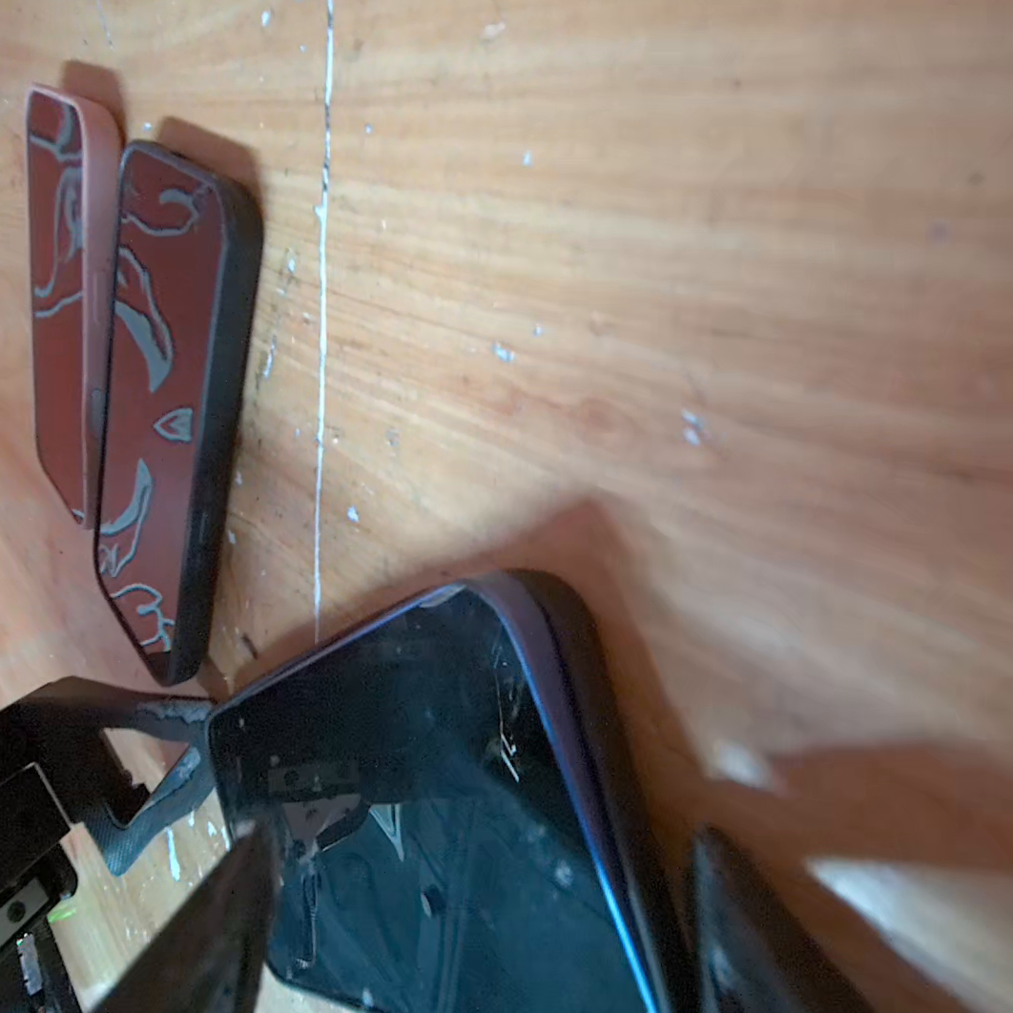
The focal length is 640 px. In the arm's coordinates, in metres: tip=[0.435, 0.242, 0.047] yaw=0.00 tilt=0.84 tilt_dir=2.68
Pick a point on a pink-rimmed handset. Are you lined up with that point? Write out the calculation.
Pink-rimmed handset: at (74, 144)
Where the gripper would land if lowered vertically: (508, 836)
Offset right in the picture ~ -0.191 m
Offset up in the picture ~ 0.144 m
Picture right, in the arm's axes = (cos(yaw), sin(yaw)) = (cos(0.00), sin(0.00)) = (1.000, 0.000)
Picture up, in the arm's axes = (-sin(yaw), cos(yaw)) = (0.000, 1.000)
Move = offset right * picture right + offset up * picture up = -0.191 * (1.000, 0.000) + 0.144 * (0.000, 1.000) = (-0.191, 0.144) m
New position = tip + move = (0.435, 0.242) + (-0.191, 0.144) = (0.244, 0.386) m
Length of the move = sqrt((-0.191)**2 + 0.144**2) = 0.239 m
Lined up (within 0.02 m)? 0.239 >= 0.02, so no
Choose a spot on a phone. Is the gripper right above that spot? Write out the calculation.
Phone: at (189, 219)
Where the gripper would land if lowered vertically: (508, 836)
Offset right in the picture ~ -0.115 m
Offset up in the picture ~ 0.108 m
Picture right, in the arm's axes = (cos(yaw), sin(yaw)) = (cos(0.00), sin(0.00)) = (1.000, 0.000)
Picture up, in the arm's axes = (-sin(yaw), cos(yaw)) = (0.000, 1.000)
Move = offset right * picture right + offset up * picture up = -0.115 * (1.000, 0.000) + 0.108 * (0.000, 1.000) = (-0.115, 0.108) m
New position = tip + move = (0.435, 0.242) + (-0.115, 0.108) = (0.320, 0.350) m
Length of the move = sqrt((-0.115)**2 + 0.108**2) = 0.158 m
Lined up (within 0.02 m)? 0.158 >= 0.02, so no
